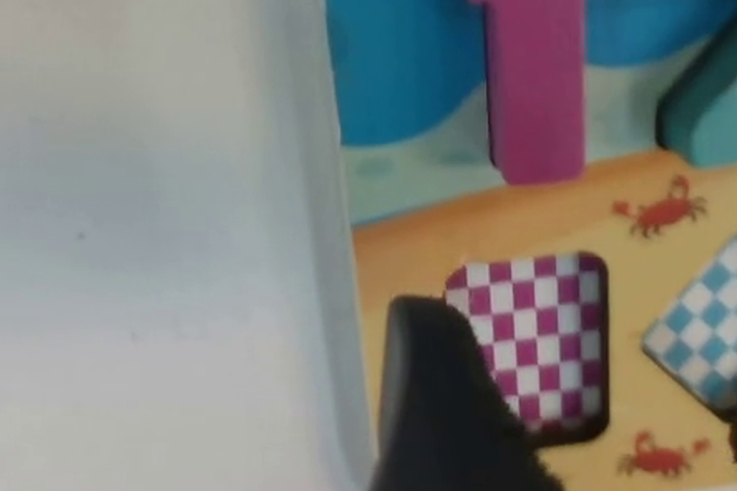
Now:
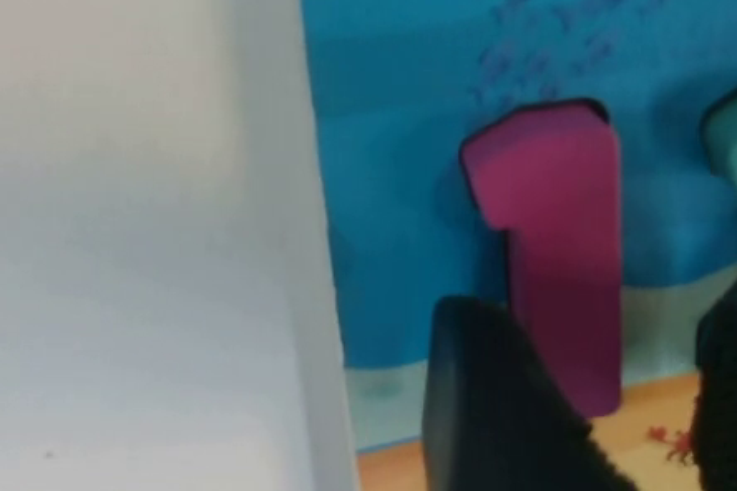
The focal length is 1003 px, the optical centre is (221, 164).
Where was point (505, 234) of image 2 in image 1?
[484, 17]
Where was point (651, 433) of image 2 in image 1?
[615, 208]
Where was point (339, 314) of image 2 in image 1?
[340, 94]
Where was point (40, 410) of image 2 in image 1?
[78, 193]
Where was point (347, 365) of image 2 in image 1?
[344, 143]
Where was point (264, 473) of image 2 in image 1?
[274, 251]
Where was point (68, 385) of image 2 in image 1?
[103, 170]
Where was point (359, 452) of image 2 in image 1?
[355, 227]
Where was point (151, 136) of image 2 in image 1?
out of view
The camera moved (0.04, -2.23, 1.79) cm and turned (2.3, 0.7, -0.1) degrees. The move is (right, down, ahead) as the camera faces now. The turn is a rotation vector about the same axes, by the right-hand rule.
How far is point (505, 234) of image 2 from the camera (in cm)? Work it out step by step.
Match in image 1: (484, 17)
Lens distortion: small
With the camera's turn undone = (484, 17) rotated by (-2.3, -0.7, 0.1) degrees = (470, 59)
Parallax in y = 59 − 234 = -175 px
Pixels from centre = 59 − 164 = -105 px
Depth = (focal length × move down − pixels from centre × move ahead) ÷ parallax = (1003 × (-2.23) − (-105) × 1.79) ÷ (-175) = (-2236.69 − (-187.95)) ÷ (-175) = -2048.74 ÷ (-175) = 11.7 cm
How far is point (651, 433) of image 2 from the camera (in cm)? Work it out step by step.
Match in image 1: (615, 208)
Lens distortion: small
With the camera's turn undone = (615, 208) rotated by (-2.3, -0.7, 0.1) degrees = (602, 249)
Parallax in y = 249 − 433 = -184 px
Pixels from centre = 249 − 164 = 85 px
Depth = (focal length × move down − pixels from centre × move ahead) ÷ parallax = (1003 × (-2.23) − 85 × 1.79) ÷ (-184) = (-2236.69 − 152.15) ÷ (-184) = -2388.84 ÷ (-184) = 13.0 cm
